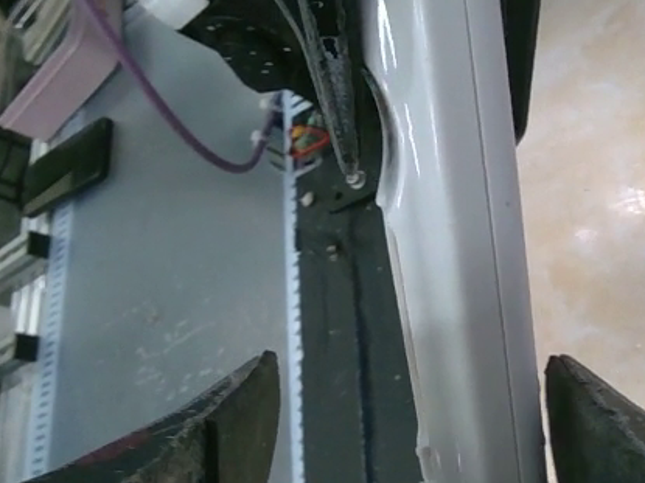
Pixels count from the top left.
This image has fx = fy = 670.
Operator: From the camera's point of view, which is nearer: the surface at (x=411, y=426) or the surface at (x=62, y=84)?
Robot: The surface at (x=411, y=426), I think.
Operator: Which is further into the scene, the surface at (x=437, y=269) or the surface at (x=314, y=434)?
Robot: That's the surface at (x=314, y=434).
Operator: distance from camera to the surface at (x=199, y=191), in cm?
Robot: It's 62.3 cm away.
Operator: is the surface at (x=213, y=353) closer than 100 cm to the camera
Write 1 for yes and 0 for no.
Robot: 1
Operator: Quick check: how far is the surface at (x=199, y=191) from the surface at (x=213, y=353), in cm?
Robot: Looks like 15.6 cm.
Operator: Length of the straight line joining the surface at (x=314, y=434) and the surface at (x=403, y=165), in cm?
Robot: About 36.6 cm.
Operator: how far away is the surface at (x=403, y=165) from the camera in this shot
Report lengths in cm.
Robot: Roughly 10.4 cm.
